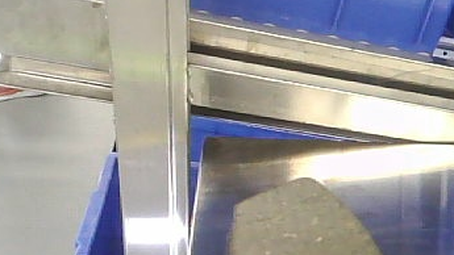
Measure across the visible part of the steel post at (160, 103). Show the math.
Actual size: about 6.4 cm
Edge pixels: (113, 105), (188, 103)
Apparent size = sqrt((188 - 113)^2 + (105 - 103)^2) = 75 px
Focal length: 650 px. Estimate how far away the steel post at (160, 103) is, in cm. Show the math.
Distance = focal length * actual size / apparent size = 650 * 6.4 / 75 = 55.5 cm
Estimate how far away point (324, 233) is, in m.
0.12
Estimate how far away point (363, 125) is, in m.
0.63
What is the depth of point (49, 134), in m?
2.12
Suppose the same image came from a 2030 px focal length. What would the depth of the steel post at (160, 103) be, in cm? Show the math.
Distance = focal length * actual size / apparent size = 2030 * 6.4 / 75 = 173.2 cm
